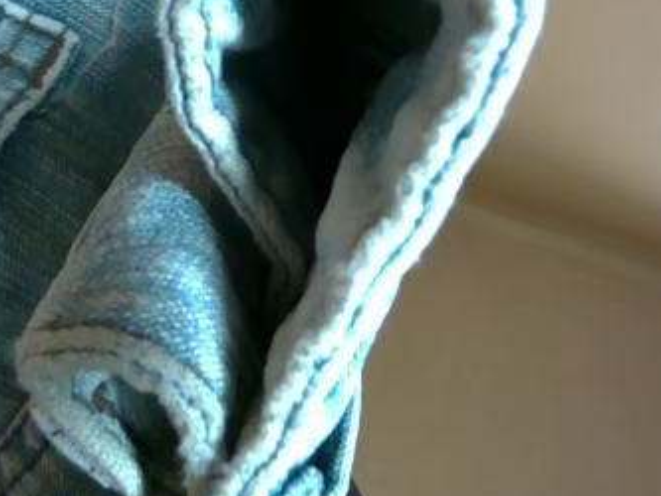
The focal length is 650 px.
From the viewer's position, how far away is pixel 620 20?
51.3 centimetres

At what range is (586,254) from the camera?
77.6cm

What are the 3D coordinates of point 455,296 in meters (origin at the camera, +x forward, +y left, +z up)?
(0.791, -0.144, -0.056)

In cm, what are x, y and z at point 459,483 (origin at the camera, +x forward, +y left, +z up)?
(73.2, -13.6, -25.3)

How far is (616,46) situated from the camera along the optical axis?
0.534 metres

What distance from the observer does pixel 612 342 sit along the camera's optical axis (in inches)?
28.99

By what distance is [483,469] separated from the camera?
0.731 meters

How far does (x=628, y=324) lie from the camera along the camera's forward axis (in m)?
0.737

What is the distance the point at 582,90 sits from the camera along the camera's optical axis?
581mm

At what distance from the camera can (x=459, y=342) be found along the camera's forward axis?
2.541 ft

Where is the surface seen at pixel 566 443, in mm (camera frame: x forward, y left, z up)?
(719, -242, -203)

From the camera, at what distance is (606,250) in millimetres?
770
